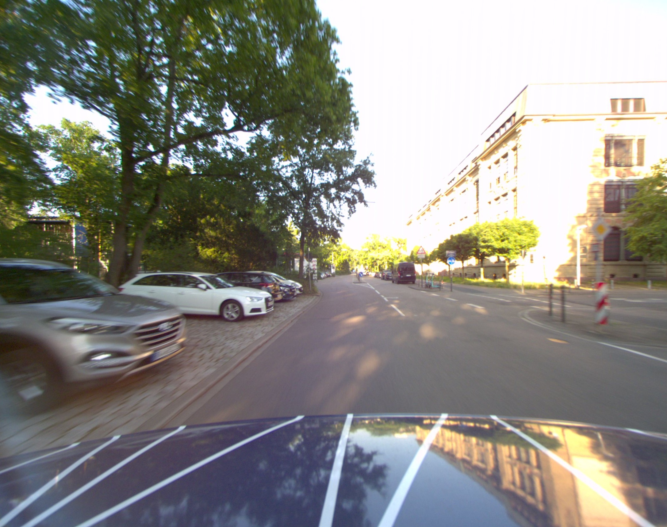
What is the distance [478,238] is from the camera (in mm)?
25415

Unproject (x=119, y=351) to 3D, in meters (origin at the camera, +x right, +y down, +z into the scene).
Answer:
(-2.39, 0.99, 3.28)

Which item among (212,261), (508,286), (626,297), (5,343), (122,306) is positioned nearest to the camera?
(5,343)

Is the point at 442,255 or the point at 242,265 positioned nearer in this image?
the point at 242,265

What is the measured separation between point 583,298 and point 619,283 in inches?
532

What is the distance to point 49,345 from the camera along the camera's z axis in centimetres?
296

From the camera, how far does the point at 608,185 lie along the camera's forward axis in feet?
87.5

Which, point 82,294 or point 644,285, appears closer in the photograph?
point 82,294

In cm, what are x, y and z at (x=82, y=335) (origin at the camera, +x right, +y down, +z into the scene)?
(-263, 76, 310)

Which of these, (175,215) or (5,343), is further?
(175,215)

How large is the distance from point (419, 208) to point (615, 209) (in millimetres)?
52555

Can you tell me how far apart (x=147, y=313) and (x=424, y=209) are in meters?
72.0

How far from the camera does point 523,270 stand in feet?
89.0

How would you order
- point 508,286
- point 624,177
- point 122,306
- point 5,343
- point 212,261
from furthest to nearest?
1. point 624,177
2. point 508,286
3. point 212,261
4. point 122,306
5. point 5,343

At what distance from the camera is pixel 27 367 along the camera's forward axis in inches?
114

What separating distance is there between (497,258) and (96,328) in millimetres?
38005

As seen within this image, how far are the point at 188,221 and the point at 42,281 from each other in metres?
21.4

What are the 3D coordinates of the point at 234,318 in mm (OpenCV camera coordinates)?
(-2864, 1624, 8345)

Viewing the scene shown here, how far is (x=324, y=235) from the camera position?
18.8 metres

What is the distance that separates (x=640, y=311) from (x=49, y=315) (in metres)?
14.7

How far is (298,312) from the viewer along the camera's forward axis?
1130 centimetres

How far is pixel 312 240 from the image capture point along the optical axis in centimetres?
1944

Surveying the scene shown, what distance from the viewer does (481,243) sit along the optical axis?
23171 mm
